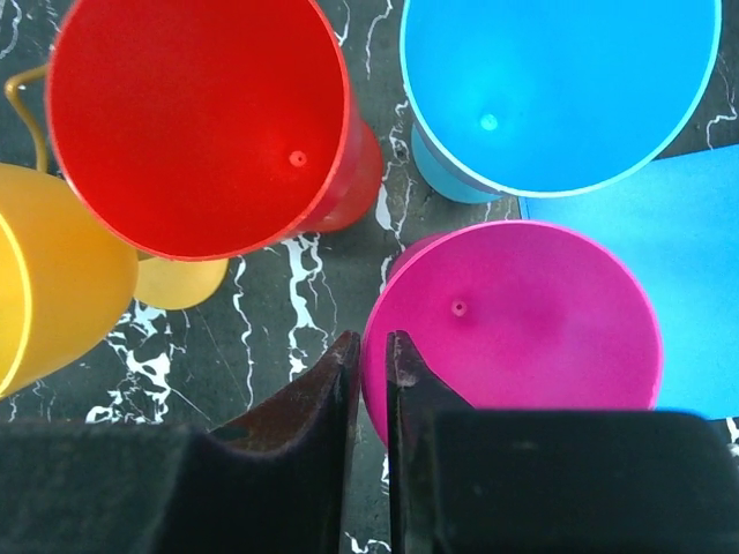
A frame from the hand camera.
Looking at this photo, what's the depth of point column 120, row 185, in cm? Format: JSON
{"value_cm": 15.5}
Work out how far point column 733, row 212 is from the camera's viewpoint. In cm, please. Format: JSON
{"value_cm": 27.6}
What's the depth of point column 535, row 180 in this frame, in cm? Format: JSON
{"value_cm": 16.0}
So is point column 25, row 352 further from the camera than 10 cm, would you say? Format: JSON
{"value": true}
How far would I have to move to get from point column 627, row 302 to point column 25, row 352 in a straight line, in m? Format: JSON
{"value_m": 0.174}
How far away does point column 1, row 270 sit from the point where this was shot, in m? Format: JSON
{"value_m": 0.215}
